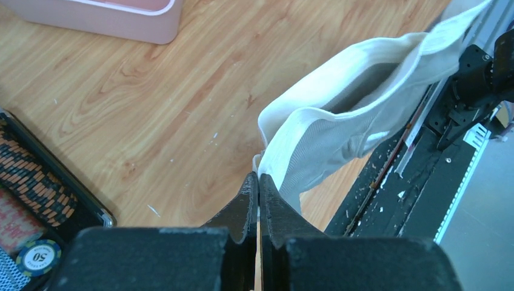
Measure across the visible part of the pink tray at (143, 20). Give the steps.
Actual size ≈ 19.7 cm
Opposite edges: (33, 22), (179, 22)
Size in pixels = 179 - 33 = 146 px
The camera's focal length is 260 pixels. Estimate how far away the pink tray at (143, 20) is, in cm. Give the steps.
Depth = focal length × actual size / size in pixels = 260 × 19.7 / 146 = 35.1 cm
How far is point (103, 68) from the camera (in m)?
0.371
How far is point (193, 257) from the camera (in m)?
0.032
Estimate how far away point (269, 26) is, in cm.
42.8
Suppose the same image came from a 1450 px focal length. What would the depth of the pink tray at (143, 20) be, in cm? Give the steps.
Depth = focal length × actual size / size in pixels = 1450 × 19.7 / 146 = 195.7 cm
